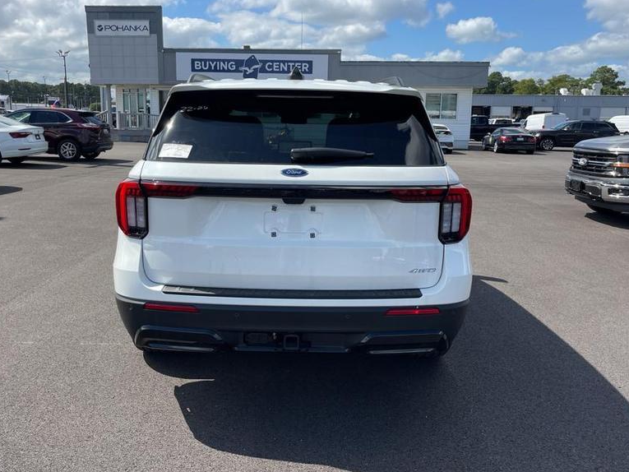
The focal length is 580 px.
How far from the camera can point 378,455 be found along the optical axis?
10.4ft

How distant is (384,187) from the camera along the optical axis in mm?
3095

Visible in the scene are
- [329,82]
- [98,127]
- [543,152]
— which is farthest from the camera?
[543,152]

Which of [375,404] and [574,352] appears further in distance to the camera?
[574,352]

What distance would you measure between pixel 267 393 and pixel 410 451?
40.8 inches

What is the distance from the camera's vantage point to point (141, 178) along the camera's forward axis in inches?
122

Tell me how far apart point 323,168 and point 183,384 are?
5.96 feet

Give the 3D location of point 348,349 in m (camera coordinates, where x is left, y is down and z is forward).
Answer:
(-0.18, 0.62, 3.19)

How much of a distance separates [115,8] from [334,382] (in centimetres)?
3594

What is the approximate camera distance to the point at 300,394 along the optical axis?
12.5 feet

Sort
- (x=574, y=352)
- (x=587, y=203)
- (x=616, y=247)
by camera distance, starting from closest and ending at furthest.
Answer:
(x=574, y=352) < (x=616, y=247) < (x=587, y=203)

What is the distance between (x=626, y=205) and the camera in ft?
31.6

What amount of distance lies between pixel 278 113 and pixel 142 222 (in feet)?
3.38

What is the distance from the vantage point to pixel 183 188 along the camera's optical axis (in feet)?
10.1

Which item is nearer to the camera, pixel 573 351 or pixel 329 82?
pixel 329 82

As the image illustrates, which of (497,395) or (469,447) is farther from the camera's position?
(497,395)

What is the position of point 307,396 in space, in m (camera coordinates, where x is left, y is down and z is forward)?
(0.05, 1.04, 3.79)

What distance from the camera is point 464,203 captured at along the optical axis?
127 inches

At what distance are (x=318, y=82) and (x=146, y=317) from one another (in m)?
1.79

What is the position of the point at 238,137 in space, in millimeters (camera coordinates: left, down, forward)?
(440, -572, 3347)

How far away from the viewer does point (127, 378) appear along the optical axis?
12.9 ft

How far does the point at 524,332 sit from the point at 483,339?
1.49ft

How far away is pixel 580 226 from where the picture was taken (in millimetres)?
10129
